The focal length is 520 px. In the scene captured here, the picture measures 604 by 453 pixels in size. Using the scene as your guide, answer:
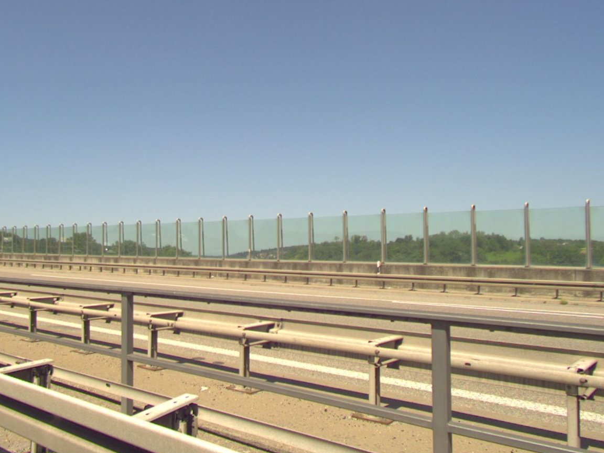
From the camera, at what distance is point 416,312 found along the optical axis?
49.4 ft

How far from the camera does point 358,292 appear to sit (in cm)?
2369

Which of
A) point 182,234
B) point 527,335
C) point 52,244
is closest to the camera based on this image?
point 527,335

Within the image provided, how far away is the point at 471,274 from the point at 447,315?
910cm

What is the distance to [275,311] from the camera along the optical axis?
14.0 meters

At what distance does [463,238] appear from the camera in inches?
915

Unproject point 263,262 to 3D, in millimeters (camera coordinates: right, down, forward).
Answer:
(-2196, 1928, 28973)

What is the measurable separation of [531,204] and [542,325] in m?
10.1

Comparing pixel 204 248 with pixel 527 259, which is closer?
pixel 527 259

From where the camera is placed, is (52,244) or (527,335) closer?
(527,335)

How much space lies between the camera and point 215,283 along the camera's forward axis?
28.3m

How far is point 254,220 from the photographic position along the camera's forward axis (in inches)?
1170

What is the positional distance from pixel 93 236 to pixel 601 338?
35297mm

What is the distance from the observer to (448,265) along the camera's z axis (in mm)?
23585

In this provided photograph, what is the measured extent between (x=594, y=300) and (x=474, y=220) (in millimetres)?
5220

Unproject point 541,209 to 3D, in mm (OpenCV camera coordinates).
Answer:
(9166, -621, 21914)

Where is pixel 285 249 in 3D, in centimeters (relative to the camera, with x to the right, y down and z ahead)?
(-96, 121, 2866)

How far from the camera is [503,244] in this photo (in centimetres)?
2256

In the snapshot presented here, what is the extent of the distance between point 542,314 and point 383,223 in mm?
10203

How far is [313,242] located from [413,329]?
16193mm

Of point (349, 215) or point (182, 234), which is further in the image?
point (182, 234)

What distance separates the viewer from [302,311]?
14.6m

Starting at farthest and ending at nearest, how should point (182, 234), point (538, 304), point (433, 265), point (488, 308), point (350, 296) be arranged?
point (182, 234)
point (433, 265)
point (350, 296)
point (538, 304)
point (488, 308)
